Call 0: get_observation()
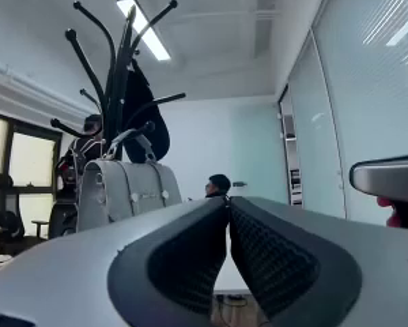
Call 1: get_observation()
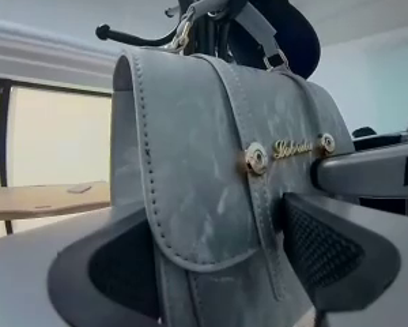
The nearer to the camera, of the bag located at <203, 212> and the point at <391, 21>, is the bag located at <203, 212>.
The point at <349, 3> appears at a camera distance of 188 centimeters.
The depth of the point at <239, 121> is 9 centimeters.
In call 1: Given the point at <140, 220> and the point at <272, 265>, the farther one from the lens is the point at <272, 265>.
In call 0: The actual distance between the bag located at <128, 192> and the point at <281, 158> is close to 313 centimeters.
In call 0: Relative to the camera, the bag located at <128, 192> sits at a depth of 36 centimeters.
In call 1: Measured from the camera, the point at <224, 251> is 9 centimeters away.
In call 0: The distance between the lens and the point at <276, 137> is 318 centimeters.
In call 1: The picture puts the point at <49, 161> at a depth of 209 centimeters.
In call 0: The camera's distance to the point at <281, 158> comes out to 317 centimeters.
